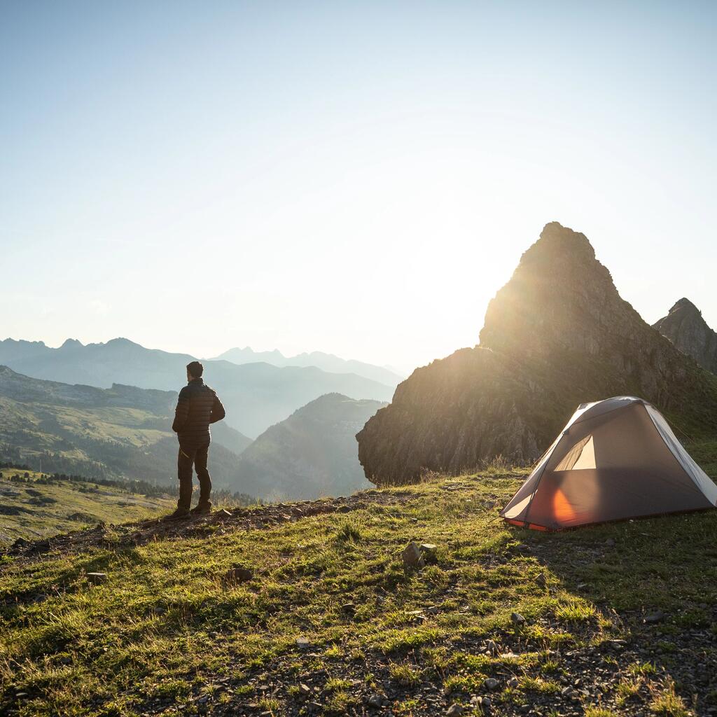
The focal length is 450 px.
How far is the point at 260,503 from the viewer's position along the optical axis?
17.2 m

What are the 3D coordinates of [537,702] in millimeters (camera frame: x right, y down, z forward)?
(2126, 4089, 5359)

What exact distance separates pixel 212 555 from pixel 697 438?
2625 inches

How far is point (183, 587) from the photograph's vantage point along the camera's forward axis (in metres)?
9.29

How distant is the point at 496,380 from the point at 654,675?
5473 cm

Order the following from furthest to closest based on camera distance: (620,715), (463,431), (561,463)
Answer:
1. (463,431)
2. (561,463)
3. (620,715)

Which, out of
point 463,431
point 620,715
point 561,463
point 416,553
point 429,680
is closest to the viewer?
point 620,715

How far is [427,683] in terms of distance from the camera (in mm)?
5941

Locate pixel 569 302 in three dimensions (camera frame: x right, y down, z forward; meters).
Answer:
(36.62, -9.78, 78.25)

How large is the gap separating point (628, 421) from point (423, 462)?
4365cm

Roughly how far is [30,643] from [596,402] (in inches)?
550

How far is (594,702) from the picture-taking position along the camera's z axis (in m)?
5.20

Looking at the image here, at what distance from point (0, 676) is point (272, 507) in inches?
392

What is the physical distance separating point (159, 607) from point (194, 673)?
8.00 ft

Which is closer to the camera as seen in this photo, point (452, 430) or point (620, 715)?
point (620, 715)

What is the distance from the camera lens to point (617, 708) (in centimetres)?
508

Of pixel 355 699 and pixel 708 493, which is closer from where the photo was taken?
pixel 355 699

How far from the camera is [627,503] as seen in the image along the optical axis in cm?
1145

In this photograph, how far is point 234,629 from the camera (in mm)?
7688

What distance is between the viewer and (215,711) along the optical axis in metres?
5.70

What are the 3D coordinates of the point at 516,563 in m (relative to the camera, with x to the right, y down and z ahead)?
(3.38, 4.38, 9.66)

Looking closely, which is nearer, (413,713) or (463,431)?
(413,713)

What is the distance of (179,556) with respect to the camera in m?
11.2
